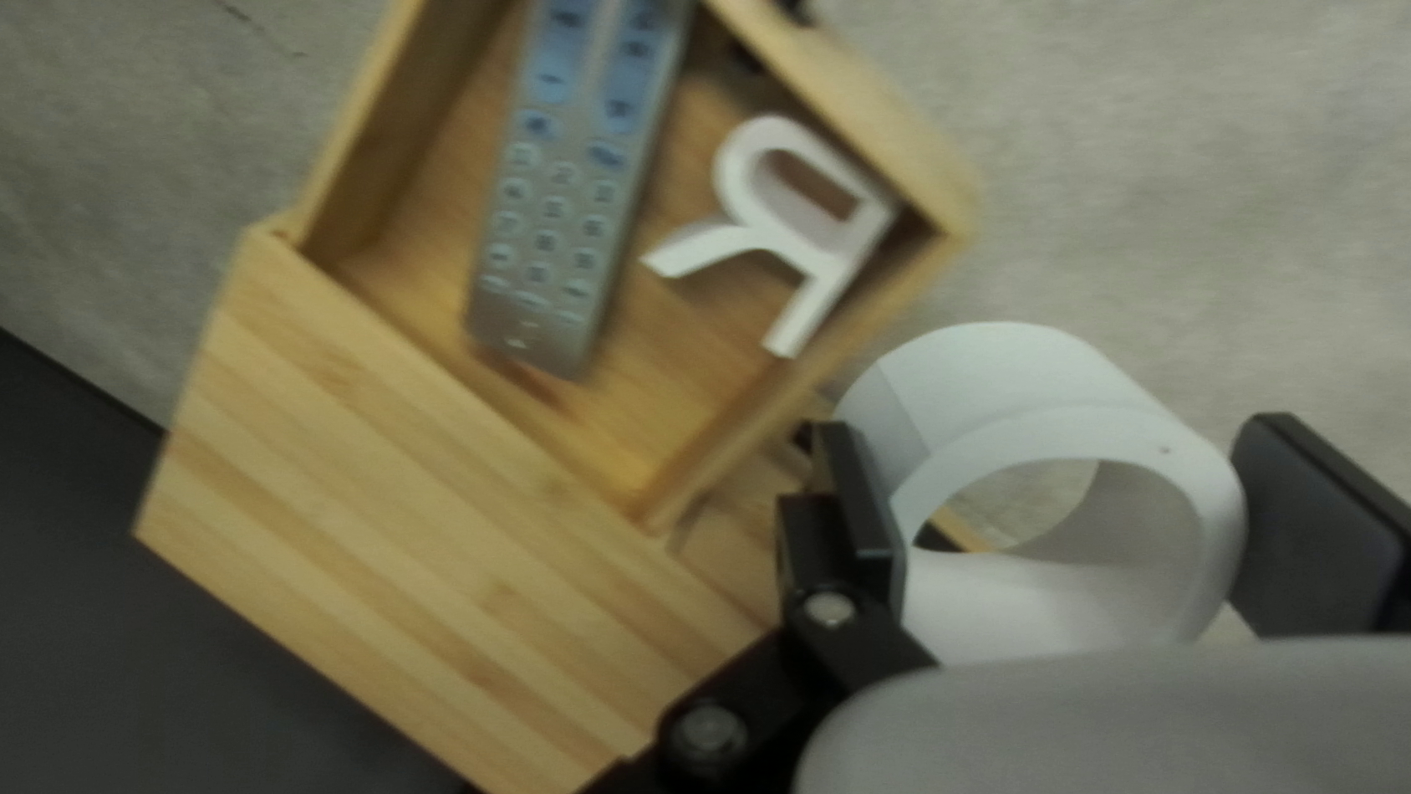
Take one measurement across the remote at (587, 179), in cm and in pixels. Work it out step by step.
Actual span ≈ 5.0 cm
Edge pixels: (500, 160), (641, 192)
Apparent span = √((641 - 500)² + (192 - 160)²) = 145 px
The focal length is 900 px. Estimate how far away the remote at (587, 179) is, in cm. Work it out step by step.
Depth = focal length × actual span / apparent span = 900 × 5.0 / 145 = 31.0 cm
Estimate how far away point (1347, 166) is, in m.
0.325
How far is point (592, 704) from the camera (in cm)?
36.7
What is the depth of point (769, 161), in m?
0.289
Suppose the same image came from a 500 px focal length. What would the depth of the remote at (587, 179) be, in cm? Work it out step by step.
Depth = focal length × actual span / apparent span = 500 × 5.0 / 145 = 17.2 cm
